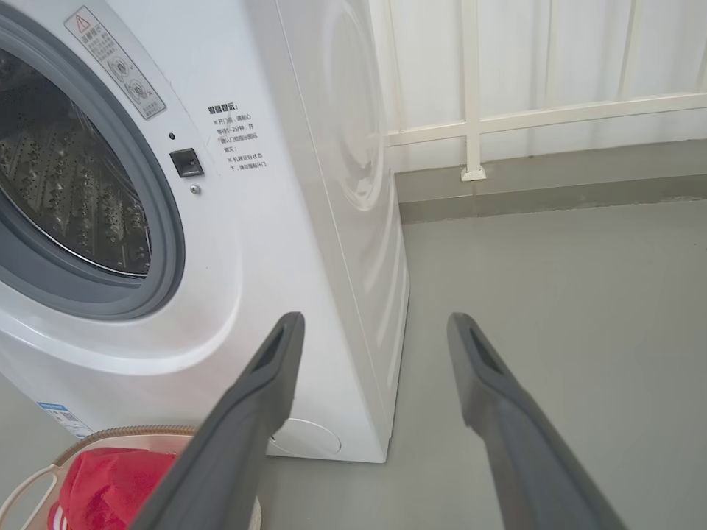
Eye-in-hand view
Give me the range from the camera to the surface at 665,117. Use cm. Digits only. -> 89.4
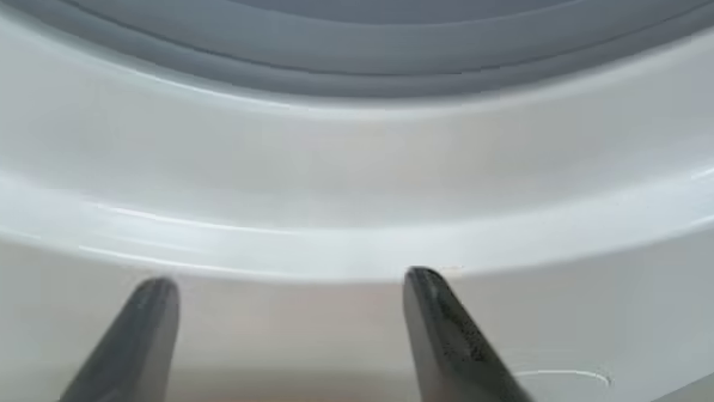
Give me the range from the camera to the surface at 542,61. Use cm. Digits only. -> 16.1
